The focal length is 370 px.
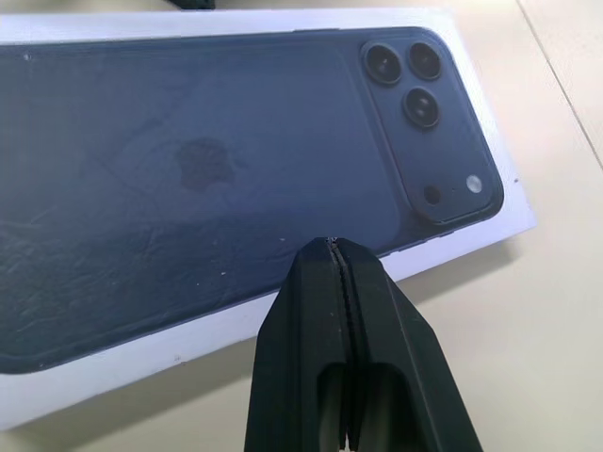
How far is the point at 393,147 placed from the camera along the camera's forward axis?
0.12m

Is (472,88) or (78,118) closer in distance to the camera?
(78,118)

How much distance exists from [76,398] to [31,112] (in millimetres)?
70

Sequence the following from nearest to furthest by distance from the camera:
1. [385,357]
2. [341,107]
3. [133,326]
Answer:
[385,357], [133,326], [341,107]

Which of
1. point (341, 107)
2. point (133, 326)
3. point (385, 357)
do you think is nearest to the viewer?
point (385, 357)

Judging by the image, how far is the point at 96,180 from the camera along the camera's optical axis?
91mm

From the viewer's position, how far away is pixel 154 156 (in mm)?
96

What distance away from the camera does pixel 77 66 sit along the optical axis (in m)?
0.10

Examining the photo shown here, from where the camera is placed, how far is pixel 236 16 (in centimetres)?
11.6

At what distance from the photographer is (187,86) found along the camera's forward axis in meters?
0.11

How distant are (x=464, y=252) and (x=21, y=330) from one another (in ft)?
0.41

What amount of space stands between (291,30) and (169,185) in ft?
0.23

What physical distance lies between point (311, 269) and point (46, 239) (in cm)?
6.2

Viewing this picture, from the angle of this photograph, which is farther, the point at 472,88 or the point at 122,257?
the point at 472,88

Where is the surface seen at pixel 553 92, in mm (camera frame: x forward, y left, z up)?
(203, -142, 73)

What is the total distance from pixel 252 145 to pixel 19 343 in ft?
0.24

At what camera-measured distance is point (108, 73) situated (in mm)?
100

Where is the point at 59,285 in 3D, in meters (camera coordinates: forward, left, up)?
(0.085, 0.055, -0.014)

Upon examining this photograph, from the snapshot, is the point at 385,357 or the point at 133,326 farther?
the point at 133,326

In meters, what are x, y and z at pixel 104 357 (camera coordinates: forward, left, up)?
(0.083, 0.043, -0.030)

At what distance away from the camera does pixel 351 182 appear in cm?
11.5

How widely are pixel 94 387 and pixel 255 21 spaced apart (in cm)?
11.3

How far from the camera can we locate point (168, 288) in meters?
0.09
